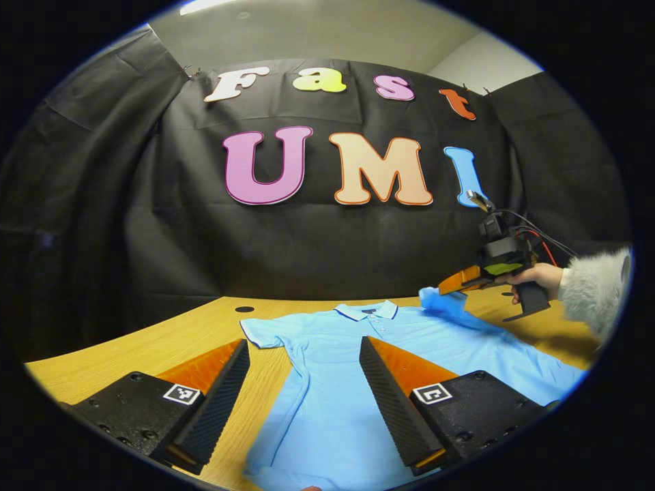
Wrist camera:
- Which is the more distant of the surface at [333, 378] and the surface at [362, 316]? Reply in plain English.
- Of the surface at [333, 378] and the surface at [362, 316], the more distant from the viewpoint is the surface at [362, 316].
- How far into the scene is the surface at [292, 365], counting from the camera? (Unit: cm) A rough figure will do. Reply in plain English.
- From the viewpoint of this photo, the surface at [292, 365] is 24 cm away.
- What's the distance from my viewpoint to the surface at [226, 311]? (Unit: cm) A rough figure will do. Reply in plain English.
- Along the camera's viewing axis, the surface at [226, 311] is 48 cm out.
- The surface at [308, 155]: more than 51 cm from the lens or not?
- yes
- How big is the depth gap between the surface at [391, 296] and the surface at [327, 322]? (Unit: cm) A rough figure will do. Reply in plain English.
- From the camera, the surface at [391, 296] is more distant than the surface at [327, 322] by 23 cm.
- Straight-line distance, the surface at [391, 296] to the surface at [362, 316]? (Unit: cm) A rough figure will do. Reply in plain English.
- The Euclidean distance from the surface at [391, 296] to the surface at [362, 316] measures 24 cm.
